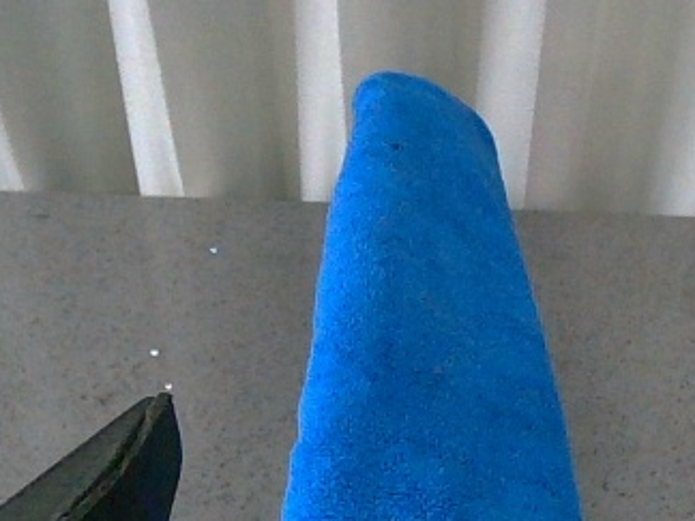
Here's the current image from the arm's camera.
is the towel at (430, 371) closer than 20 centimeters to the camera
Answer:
Nope
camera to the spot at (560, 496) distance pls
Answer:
The depth is 30.6 centimeters.
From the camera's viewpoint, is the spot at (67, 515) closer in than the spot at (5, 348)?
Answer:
Yep
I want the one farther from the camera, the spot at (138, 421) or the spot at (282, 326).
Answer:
the spot at (282, 326)
